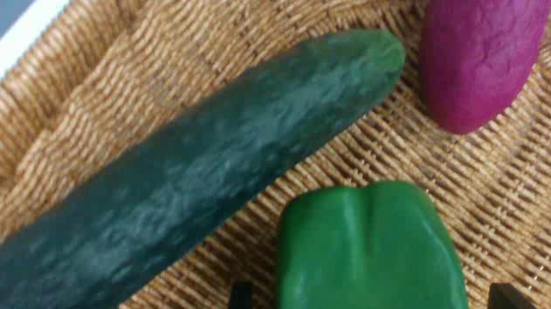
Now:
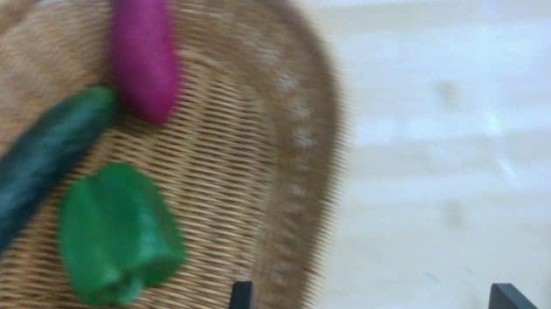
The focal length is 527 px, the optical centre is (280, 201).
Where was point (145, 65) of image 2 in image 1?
[516, 31]
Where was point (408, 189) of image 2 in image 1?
out of view
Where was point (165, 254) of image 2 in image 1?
out of view
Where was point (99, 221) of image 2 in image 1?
[365, 285]
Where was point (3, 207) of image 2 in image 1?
[209, 187]
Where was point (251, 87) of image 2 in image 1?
out of view
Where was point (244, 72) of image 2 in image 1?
out of view
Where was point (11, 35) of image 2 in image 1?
out of view
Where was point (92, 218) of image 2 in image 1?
[354, 274]
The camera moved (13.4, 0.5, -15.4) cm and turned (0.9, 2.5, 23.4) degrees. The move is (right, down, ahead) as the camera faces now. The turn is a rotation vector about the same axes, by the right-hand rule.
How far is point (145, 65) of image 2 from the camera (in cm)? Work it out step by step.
In image 1: (516, 31)
Lens distortion: small
Without the rotation = (516, 31) rotated by (-0.9, -2.5, -23.4) degrees = (405, -31)
Disparity in x = 405 − 145 = 260 px
Pixels from centre = 405 − 280 = 125 px
Depth = (focal length × move right − pixels from centre × move ahead) ÷ disparity = (527 × 13.4 − 125 × (-15.4)) ÷ 260 = (7061.8 − (-1925)) ÷ 260 = 8986.8 ÷ 260 = 34.6 cm
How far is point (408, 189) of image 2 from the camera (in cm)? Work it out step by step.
In image 1: out of view, so can't triangulate
Estimated depth ≈ 38.9 cm
